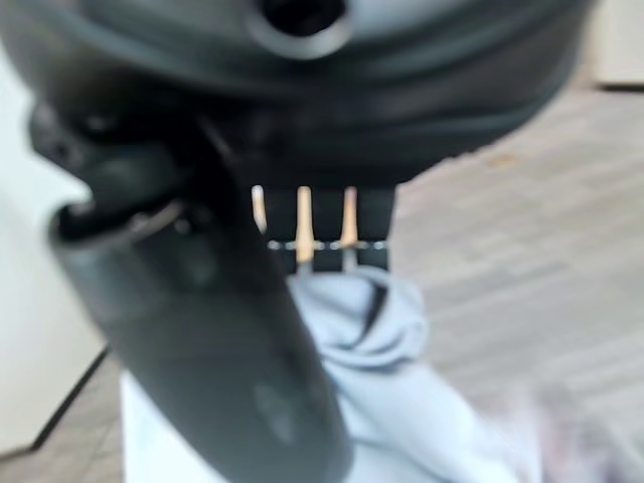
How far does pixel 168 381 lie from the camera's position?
7.0 cm

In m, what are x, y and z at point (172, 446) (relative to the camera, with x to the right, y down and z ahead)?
(-0.047, 0.061, 0.095)

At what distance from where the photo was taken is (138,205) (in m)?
0.060

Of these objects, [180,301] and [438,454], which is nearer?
[180,301]

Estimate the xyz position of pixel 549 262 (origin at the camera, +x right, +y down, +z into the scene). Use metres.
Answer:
(0.713, 0.033, 0.948)

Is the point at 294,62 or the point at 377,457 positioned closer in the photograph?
the point at 294,62

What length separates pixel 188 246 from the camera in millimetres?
61

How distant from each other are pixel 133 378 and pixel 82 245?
0.034 meters

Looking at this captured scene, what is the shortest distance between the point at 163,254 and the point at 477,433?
0.124m

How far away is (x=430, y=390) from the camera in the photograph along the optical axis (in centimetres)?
10.4

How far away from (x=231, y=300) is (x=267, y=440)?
0.040m

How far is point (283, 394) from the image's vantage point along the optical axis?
0.249ft

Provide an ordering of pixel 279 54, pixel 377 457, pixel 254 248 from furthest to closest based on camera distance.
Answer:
pixel 377 457
pixel 254 248
pixel 279 54

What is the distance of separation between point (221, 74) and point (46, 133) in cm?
3.6

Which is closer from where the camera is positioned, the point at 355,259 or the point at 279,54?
the point at 279,54

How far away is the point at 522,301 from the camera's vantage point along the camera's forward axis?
34.69 inches

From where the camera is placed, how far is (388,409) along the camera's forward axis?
3.96 inches

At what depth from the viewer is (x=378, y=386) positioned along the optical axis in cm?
10.0

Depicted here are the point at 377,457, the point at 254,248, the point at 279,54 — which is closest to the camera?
the point at 279,54

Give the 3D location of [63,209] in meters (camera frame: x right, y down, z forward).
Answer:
(-0.054, -0.009, 0.064)

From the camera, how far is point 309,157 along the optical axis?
0.212 ft

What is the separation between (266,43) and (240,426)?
0.265 ft

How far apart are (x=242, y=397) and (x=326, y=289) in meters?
0.044
